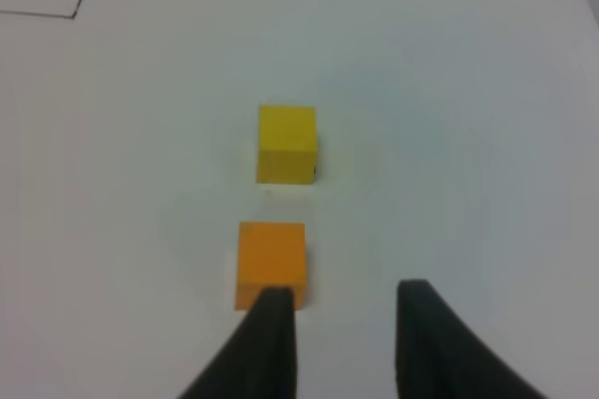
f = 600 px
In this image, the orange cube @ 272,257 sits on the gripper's left.
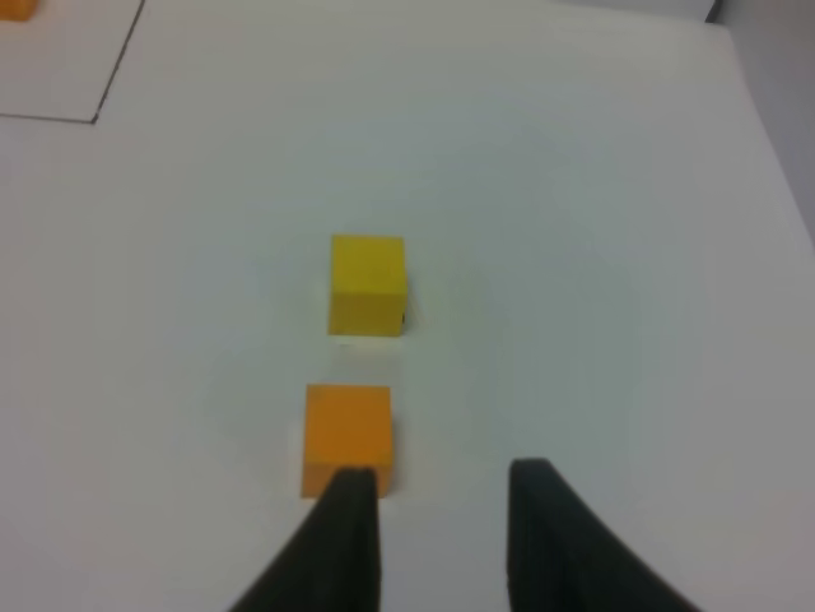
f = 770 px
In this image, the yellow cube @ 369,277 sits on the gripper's left.
